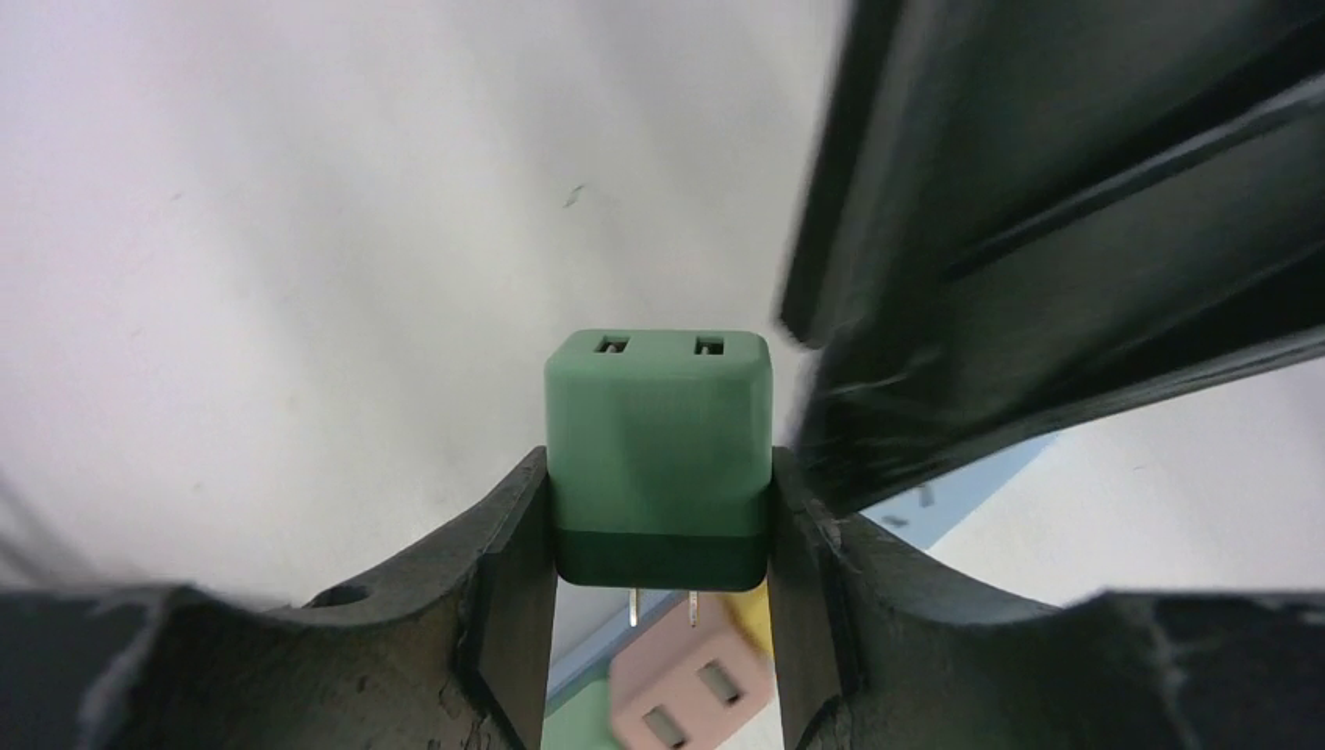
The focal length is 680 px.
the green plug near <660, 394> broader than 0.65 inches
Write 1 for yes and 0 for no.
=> 1
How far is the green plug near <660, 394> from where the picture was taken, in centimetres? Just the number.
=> 11.3
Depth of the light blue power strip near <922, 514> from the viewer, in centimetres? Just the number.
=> 22.2
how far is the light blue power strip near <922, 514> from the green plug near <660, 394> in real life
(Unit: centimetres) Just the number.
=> 14.4
